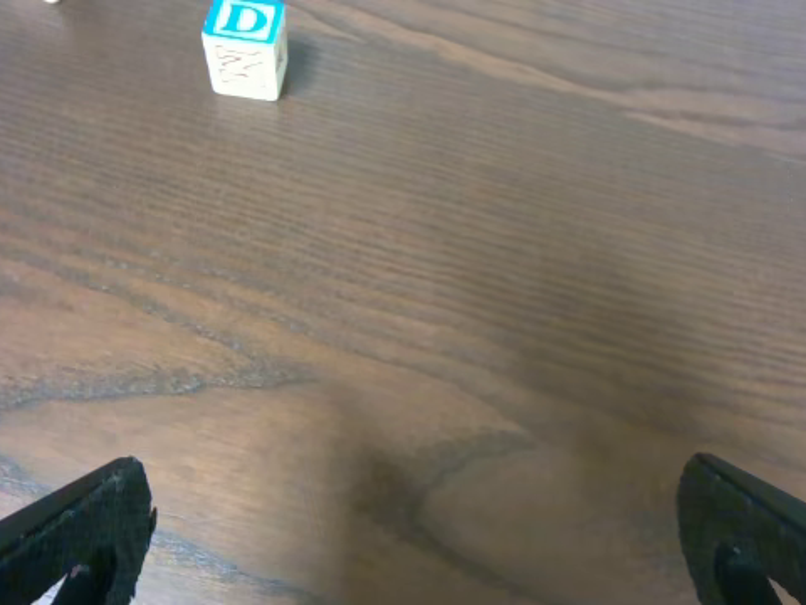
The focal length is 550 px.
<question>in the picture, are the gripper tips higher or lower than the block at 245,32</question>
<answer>lower</answer>
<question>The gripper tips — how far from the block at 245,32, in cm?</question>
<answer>20</answer>
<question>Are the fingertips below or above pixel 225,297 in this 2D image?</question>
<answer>below</answer>
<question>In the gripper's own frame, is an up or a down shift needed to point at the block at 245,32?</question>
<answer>up</answer>
